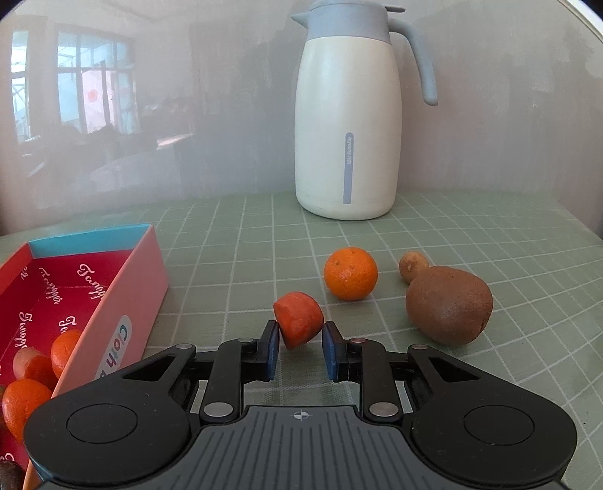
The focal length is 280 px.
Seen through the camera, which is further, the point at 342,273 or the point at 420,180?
the point at 420,180

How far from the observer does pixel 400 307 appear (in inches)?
7.65

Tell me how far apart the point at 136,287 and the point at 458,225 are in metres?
0.335

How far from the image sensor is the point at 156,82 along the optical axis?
305 millimetres

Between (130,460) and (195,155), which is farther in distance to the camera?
(195,155)

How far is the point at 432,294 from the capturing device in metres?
0.153

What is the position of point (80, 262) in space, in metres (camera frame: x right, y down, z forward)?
(-0.201, 0.002, 0.199)

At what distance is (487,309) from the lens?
0.138 metres

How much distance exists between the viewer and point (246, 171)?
0.391 m

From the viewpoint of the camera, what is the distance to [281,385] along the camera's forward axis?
0.475 feet

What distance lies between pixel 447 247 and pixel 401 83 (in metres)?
0.254

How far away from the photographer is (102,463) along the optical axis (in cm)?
3.4

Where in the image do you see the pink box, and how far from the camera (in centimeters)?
[124,302], 13.9 centimeters

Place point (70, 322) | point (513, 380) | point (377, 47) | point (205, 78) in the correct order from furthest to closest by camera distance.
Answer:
1. point (205, 78)
2. point (377, 47)
3. point (70, 322)
4. point (513, 380)

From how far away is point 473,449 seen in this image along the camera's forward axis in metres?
0.041

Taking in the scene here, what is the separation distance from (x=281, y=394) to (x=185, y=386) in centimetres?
7.4

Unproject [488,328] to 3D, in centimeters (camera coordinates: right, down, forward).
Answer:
(13.7, 5.0, 16.8)

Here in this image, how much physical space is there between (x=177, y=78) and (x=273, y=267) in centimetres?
30.9
